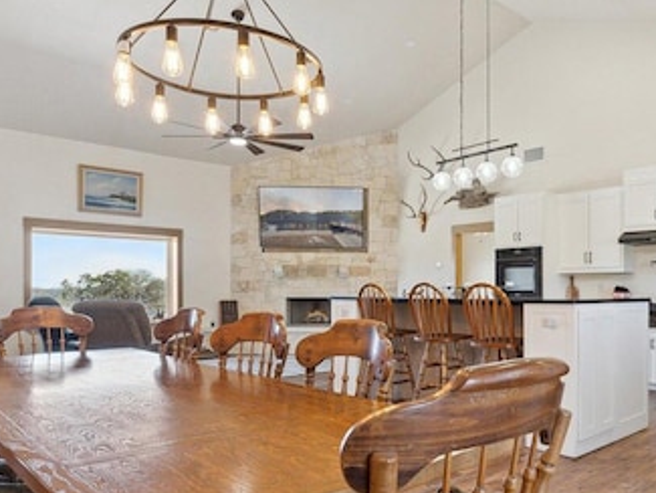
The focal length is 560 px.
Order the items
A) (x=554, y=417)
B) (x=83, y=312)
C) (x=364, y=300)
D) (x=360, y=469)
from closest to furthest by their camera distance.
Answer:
(x=360, y=469), (x=554, y=417), (x=364, y=300), (x=83, y=312)

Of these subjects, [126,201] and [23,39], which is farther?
[126,201]

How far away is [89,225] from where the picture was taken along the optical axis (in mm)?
8502

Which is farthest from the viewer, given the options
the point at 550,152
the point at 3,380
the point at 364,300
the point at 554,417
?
the point at 550,152

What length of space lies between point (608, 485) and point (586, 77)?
5.48 m

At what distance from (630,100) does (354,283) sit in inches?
184

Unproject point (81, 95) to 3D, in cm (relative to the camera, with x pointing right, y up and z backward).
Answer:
(-280, 170, -750)

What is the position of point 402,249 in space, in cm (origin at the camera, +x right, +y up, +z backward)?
(124, -8, -894)

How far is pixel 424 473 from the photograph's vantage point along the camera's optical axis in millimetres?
981

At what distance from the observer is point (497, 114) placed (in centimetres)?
781

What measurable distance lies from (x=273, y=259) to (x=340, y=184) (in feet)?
5.15

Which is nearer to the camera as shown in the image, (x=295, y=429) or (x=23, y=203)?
(x=295, y=429)

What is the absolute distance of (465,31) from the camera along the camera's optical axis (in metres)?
7.11

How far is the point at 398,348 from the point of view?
472 cm

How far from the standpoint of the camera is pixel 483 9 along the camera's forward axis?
22.2ft

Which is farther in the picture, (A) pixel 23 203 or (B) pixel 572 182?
(A) pixel 23 203

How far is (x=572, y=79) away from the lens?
687cm

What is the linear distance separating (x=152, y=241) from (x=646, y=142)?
6.99 metres

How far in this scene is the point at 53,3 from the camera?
19.4ft

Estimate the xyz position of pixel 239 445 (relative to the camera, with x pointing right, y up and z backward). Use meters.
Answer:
(-0.20, -0.47, -1.31)

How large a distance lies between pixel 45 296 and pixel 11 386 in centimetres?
642

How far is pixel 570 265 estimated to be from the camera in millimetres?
6524

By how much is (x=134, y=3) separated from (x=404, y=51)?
302 cm
